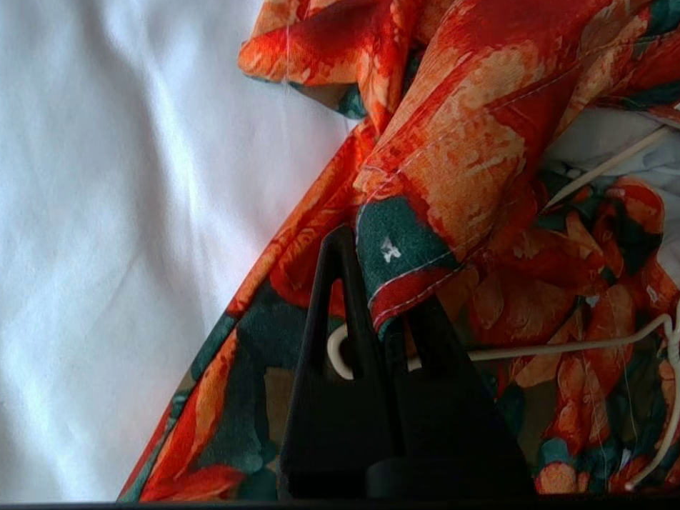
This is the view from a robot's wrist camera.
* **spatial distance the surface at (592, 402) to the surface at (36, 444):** 254 mm
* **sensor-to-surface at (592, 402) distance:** 247 mm
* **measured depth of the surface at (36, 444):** 134 mm
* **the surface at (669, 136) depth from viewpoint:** 207 mm
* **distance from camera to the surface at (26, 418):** 132 mm
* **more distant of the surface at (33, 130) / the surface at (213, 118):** the surface at (213, 118)
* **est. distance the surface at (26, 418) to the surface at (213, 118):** 110 mm
